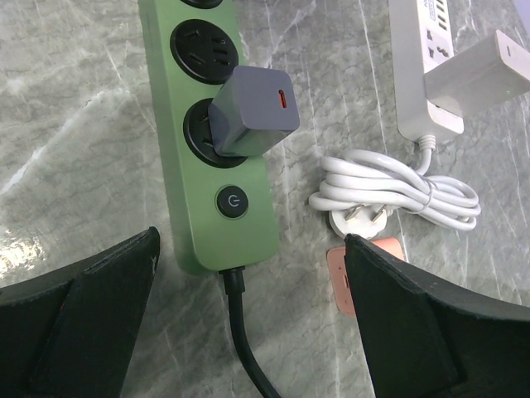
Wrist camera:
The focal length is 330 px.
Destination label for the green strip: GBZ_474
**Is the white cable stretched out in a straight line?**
No, it is bundled.

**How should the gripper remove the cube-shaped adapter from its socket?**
It should grasp the adapter firmly by opposite sides and pull it straight out while the strip is held steady.

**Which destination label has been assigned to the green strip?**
GBZ_474

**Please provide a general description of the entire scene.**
Two power strips, one green and one white, rest on a grey marble-patterned surface, each with a block-shaped adapter attached. A bundled white cable and a partly hidden pinkish object lie towards the right. Two dark gripper fingers extend into view from the lower edges.

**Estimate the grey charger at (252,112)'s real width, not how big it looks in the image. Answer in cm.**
4.2

